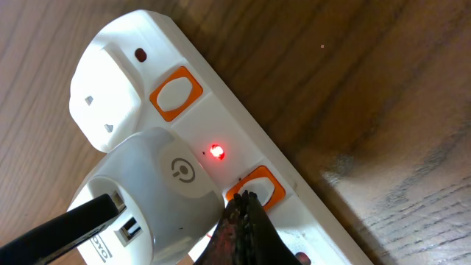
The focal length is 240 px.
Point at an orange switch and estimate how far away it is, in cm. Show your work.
Pixel: (179, 91)
Edge pixels: (157, 109), (194, 78)
Size in the image = sqrt((194 - 157)^2 + (109 - 78)^2) = 48 px
Actual size ≈ 2.2 cm
Distance from the camera = focal length * actual size / size in the image = 240 * 2.2 / 48 = 11.0 cm
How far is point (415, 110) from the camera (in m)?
0.090
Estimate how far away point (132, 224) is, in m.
0.080
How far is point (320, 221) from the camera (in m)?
0.098
